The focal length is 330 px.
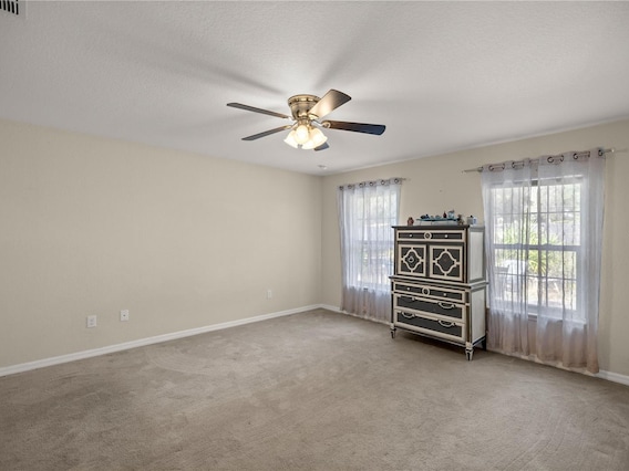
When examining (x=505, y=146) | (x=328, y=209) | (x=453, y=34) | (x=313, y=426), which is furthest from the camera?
(x=328, y=209)

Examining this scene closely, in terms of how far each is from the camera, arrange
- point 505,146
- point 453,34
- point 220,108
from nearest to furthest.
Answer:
point 453,34 → point 220,108 → point 505,146

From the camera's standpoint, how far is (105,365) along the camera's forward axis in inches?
131

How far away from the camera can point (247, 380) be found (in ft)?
9.86

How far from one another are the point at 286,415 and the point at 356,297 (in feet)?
9.78

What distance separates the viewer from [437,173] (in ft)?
14.2

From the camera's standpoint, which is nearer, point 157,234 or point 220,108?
point 220,108

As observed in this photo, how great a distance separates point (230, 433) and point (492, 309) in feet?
10.2

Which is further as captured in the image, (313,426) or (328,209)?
(328,209)

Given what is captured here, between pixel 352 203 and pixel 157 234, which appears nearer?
pixel 157 234

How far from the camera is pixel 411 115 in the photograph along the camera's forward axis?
2.91m

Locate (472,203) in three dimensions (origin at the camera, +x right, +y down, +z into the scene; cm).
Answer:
(193, -39, 401)

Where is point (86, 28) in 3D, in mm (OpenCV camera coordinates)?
(-1202, -1097, 1736)

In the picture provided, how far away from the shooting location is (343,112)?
2808mm

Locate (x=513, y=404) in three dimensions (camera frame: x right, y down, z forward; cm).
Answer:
(158, 134, 260)

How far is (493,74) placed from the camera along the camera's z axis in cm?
217

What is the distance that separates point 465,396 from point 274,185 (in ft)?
12.5

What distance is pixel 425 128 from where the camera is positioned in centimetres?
329

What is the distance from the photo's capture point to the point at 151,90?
8.00ft

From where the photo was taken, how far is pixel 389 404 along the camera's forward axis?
2598 millimetres

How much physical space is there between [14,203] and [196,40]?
2.71 metres

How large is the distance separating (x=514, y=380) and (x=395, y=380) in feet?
3.58

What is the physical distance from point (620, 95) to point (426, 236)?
2071 mm
